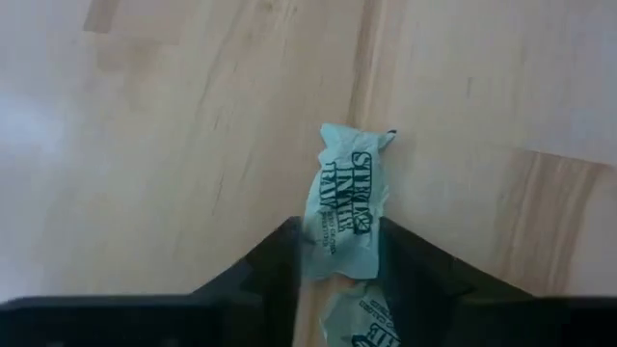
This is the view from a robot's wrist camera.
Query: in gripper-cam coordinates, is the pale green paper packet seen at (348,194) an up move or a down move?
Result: up
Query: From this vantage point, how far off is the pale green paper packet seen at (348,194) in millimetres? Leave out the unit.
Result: 97
